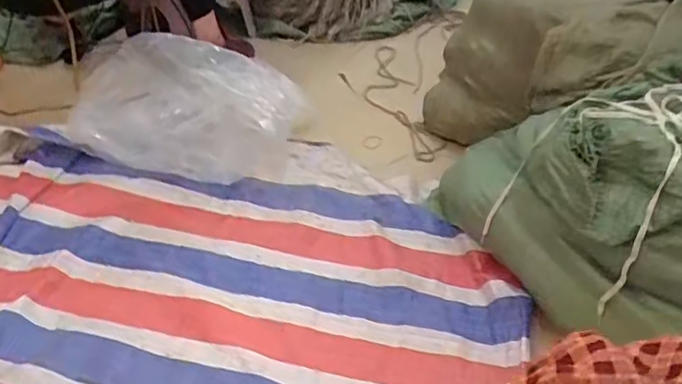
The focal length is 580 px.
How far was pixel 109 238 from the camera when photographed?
3.566ft

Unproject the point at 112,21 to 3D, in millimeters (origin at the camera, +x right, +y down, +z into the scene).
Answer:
(-658, -492, 1685)

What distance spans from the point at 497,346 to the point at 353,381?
250 mm

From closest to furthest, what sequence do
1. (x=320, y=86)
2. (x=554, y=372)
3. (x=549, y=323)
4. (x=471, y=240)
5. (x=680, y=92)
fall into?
(x=554, y=372), (x=680, y=92), (x=549, y=323), (x=471, y=240), (x=320, y=86)

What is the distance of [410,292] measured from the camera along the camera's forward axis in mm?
1029

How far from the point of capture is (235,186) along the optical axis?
1180 millimetres

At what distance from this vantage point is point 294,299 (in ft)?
3.34

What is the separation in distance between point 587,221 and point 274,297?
527mm

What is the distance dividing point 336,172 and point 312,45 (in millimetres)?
506

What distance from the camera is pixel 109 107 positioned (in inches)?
47.27

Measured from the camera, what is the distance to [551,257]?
87.1cm

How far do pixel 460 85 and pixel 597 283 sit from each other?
0.55 meters

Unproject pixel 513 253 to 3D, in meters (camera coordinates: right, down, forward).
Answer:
(0.290, 0.103, 0.968)

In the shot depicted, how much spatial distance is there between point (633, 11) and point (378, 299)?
0.66m

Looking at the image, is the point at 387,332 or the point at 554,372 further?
the point at 387,332

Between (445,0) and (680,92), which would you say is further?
(445,0)

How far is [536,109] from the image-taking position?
3.533 ft

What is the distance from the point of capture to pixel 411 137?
139.2cm

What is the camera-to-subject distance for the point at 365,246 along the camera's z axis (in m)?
1.12

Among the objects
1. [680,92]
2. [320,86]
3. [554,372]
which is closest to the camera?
[554,372]

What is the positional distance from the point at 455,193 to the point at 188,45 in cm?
60.4

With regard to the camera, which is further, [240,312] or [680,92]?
[240,312]

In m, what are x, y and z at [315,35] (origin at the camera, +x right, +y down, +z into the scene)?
(-0.075, -0.457, 1.698)
